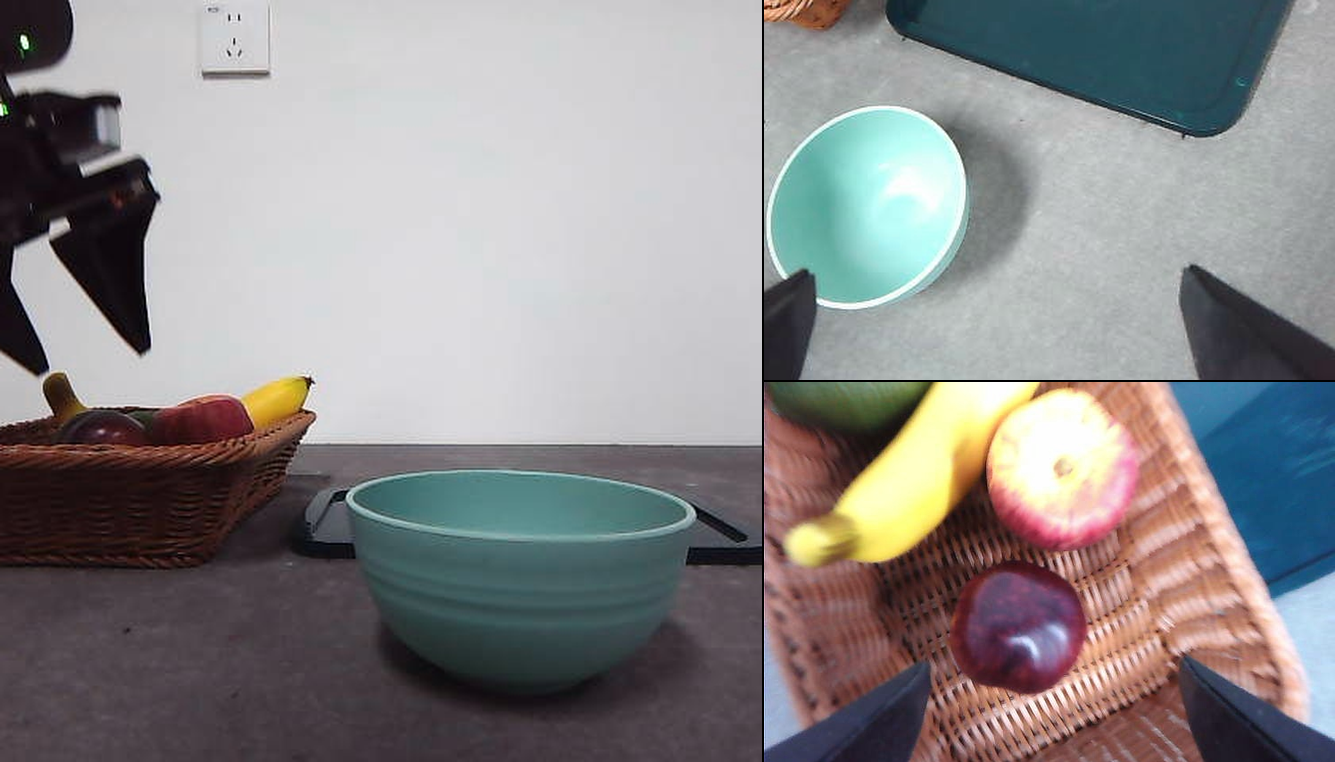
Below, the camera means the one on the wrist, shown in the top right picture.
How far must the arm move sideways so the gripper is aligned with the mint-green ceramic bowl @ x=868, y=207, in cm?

left: 8

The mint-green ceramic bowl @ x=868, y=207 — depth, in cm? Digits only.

40

